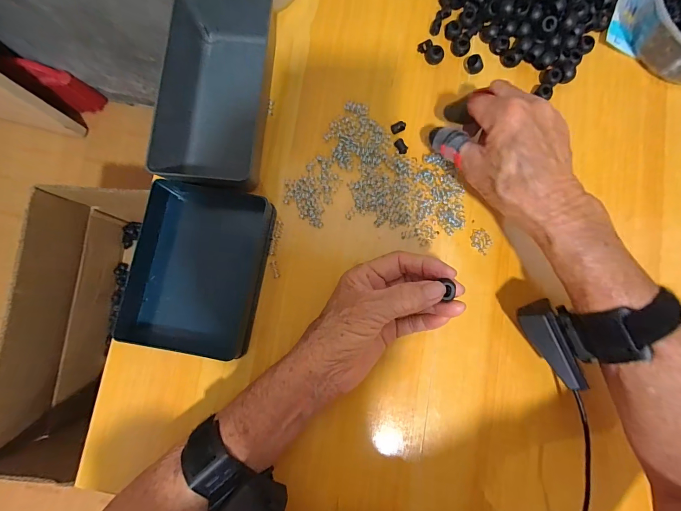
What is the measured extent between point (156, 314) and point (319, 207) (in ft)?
0.597

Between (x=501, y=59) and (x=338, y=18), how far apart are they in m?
0.178

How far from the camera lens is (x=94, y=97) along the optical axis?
0.898 metres

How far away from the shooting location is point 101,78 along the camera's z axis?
0.833 metres

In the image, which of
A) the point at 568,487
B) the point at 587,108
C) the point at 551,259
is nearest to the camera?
the point at 551,259

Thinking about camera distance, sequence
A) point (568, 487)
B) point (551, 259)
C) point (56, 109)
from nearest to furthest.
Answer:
point (551, 259) → point (568, 487) → point (56, 109)

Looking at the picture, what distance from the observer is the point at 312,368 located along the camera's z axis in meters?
0.250

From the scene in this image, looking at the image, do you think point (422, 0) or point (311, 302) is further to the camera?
point (422, 0)

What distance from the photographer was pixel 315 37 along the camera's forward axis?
1.206 ft

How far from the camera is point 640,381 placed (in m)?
0.222

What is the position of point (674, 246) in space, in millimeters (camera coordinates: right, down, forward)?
(322, -8, 328)

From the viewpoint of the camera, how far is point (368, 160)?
0.341m

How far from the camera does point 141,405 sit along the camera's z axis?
311mm

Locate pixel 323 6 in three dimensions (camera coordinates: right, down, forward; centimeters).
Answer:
(-1.8, -26.8, 37.1)

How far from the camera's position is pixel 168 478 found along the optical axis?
9.94 inches

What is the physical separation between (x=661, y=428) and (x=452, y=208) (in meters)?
0.216

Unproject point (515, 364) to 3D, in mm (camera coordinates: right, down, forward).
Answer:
(161, 101, 316)

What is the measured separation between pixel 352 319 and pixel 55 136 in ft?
3.376

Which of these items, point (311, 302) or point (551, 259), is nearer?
point (551, 259)

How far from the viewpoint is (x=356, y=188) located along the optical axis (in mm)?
339

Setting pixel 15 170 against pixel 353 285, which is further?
pixel 15 170

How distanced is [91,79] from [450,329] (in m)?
1.003

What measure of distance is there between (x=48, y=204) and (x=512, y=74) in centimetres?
73.9
